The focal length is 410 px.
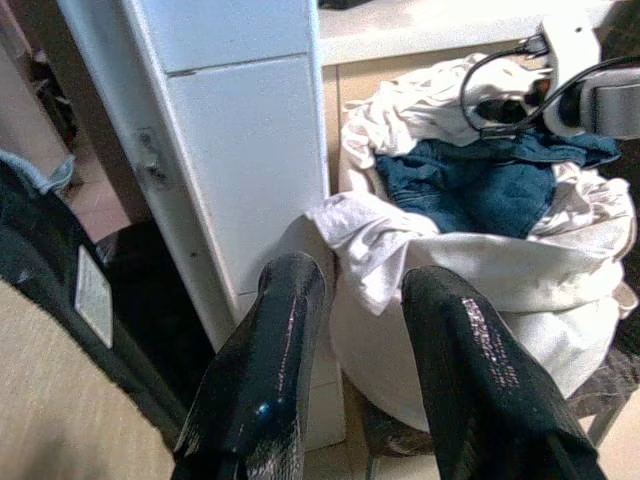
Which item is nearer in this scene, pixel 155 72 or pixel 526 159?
pixel 155 72

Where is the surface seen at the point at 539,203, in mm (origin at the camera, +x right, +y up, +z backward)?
(239, 42, -446)

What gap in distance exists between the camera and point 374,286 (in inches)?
15.05

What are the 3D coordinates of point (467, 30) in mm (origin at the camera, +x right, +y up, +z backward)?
(221, 322, -615)

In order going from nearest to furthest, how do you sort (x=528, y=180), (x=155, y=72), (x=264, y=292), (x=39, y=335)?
(x=264, y=292) < (x=39, y=335) < (x=155, y=72) < (x=528, y=180)

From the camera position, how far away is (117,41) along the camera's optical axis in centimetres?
29.2

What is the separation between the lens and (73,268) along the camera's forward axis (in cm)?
27.8

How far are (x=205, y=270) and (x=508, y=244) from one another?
31.5 cm

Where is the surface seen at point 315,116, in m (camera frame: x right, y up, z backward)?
(-0.007, 0.117, -0.380)

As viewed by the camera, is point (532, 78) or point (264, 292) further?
point (532, 78)

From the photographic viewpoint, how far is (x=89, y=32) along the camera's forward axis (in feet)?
0.929

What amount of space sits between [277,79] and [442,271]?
296 millimetres

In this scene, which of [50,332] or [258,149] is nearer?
[50,332]

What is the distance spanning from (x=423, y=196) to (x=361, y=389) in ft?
0.850

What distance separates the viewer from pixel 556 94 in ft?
1.241

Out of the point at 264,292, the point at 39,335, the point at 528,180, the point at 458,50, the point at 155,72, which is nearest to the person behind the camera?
the point at 264,292

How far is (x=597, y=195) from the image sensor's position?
16.75 inches

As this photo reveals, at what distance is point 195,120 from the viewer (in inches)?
13.78

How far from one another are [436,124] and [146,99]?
1.080 ft

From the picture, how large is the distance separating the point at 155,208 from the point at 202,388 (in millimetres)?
357

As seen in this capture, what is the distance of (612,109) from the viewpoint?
1.127 feet

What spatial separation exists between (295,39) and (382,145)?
0.173m

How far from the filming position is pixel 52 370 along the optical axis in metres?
0.184
